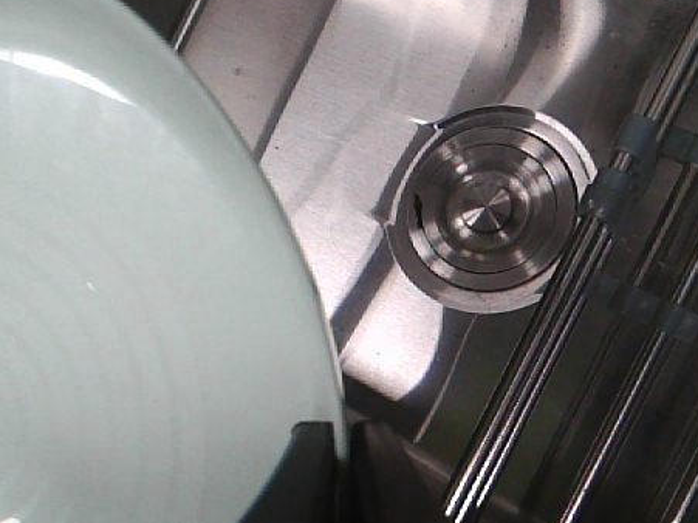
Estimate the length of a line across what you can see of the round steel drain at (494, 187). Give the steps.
Real size ≈ 13.9 cm
Edge pixels: (442, 301), (530, 110)
Apparent size = √((530 − 442)² + (301 − 110)²) = 210 px
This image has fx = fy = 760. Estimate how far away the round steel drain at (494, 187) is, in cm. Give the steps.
Depth = focal length × real size ÷ apparent size = 760 × 13.9 ÷ 210 = 50.3 cm
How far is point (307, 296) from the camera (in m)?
0.130
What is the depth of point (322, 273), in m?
0.529
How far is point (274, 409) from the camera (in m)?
0.134
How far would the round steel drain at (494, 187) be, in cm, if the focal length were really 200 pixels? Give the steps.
Depth = focal length × real size ÷ apparent size = 200 × 13.9 ÷ 210 = 13.2 cm
